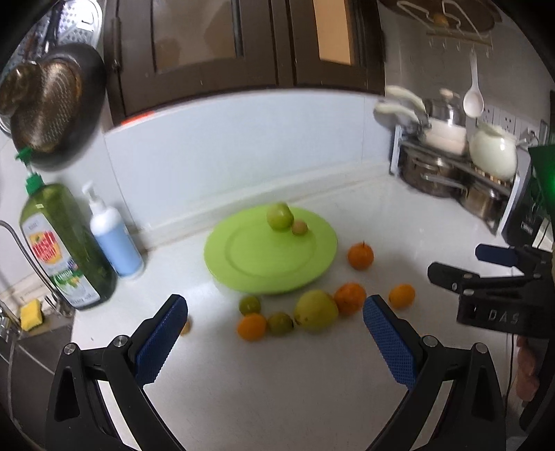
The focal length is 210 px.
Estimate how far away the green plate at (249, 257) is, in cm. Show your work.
True size ≈ 21.6 cm
Opposite edges: (204, 249), (336, 249)
Apparent size = 336 - 204 = 132 px
Distance from the camera = focal length × true size / apparent size = 210 × 21.6 / 132 = 34.4 cm
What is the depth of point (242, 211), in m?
0.428
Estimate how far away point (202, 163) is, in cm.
36.8
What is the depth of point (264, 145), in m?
0.407
